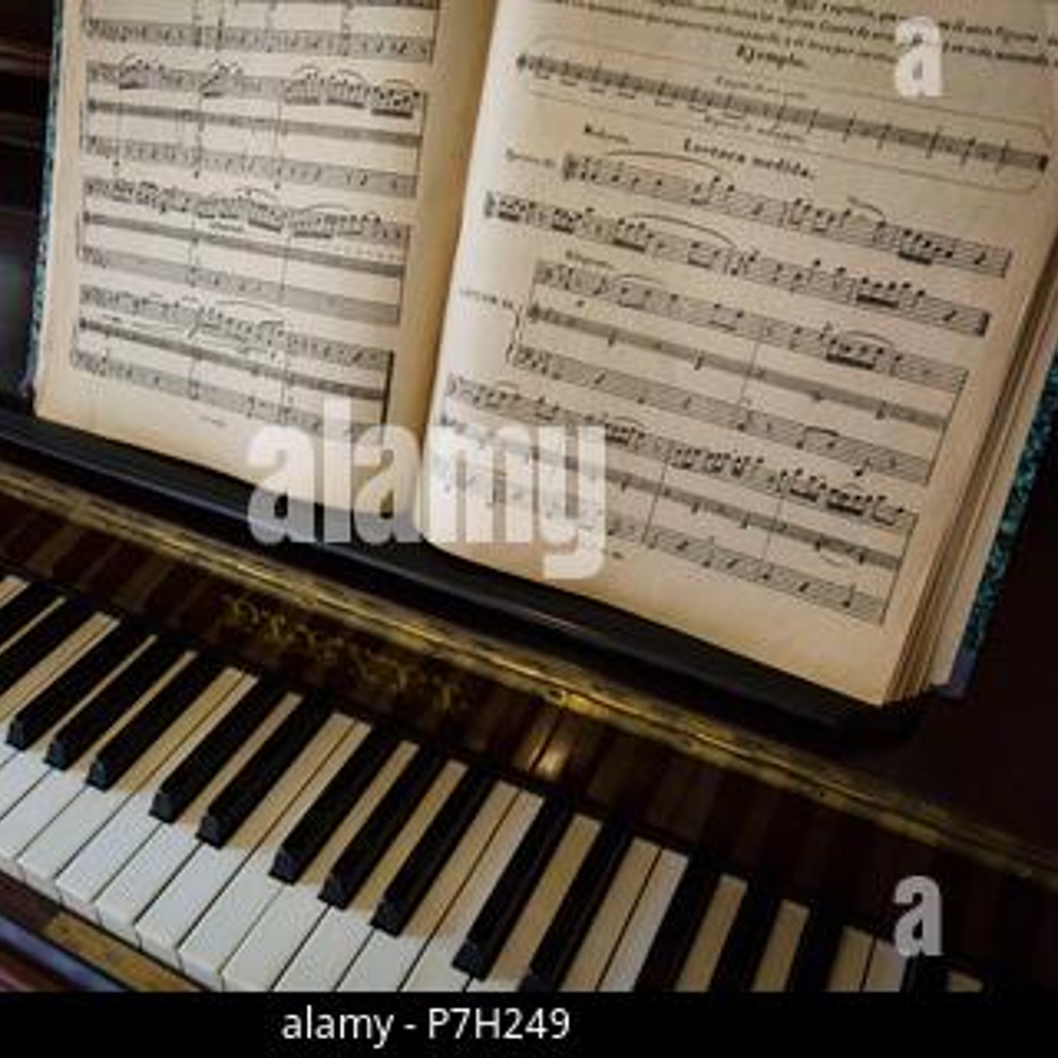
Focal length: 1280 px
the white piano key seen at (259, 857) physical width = 0.03 m
